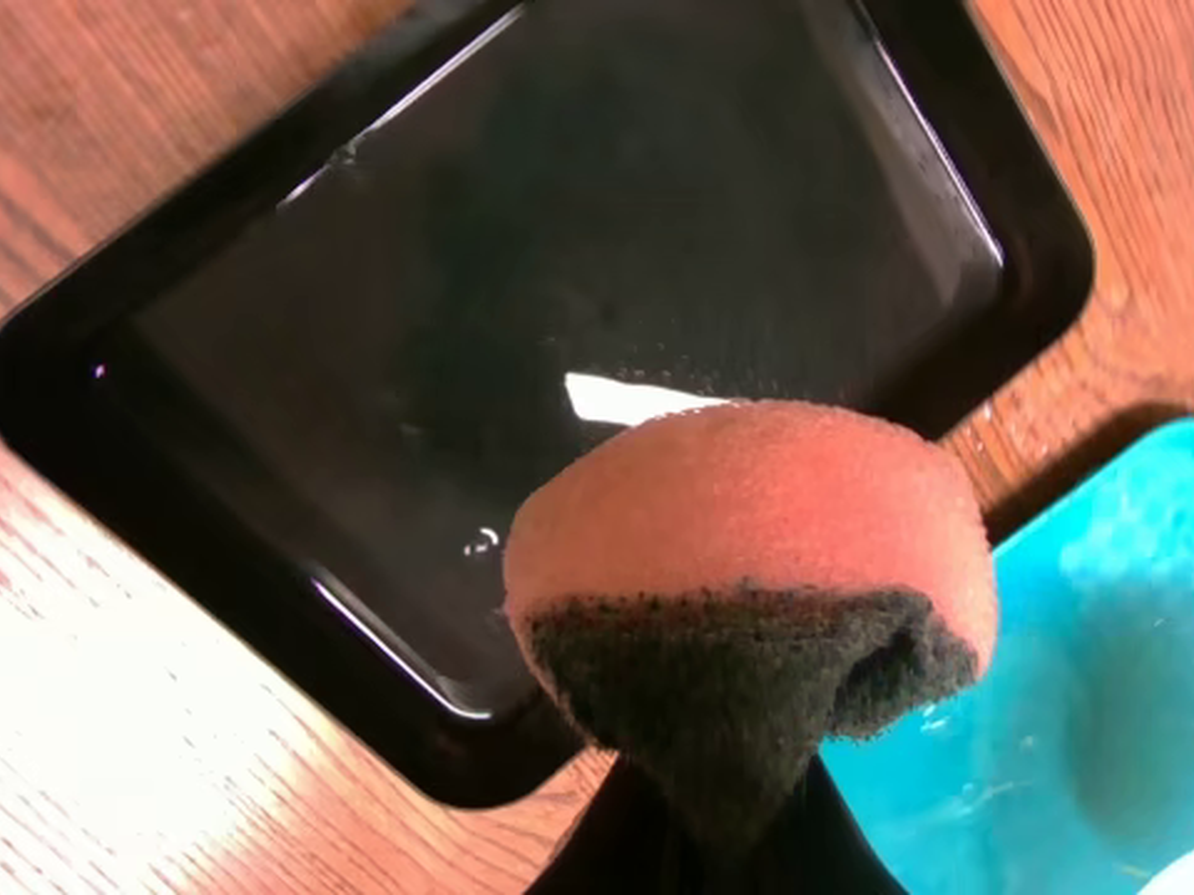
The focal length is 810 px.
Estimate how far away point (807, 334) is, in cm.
28.0
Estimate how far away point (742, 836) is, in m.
0.07
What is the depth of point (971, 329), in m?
0.29
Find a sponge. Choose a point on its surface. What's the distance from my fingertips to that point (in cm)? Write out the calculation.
Where the fingertips would meet: pixel (708, 735), depth ≈ 9.5 cm
Sponge: pixel (749, 582), depth ≈ 6.8 cm
Ahead = object depth − fingertip depth = 6.8 − 9.5 = -2.7 cm
Right of the fingertips ≈ 0.4 cm
Down from the fingertips ≈ -2.3 cm
Distance = √(ahead² + right² + down²) = √((-2.7)² + 0.4² + (-2.3)²) = 3.6 cm
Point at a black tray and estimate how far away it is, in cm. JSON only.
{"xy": [279, 381], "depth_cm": 24.0}
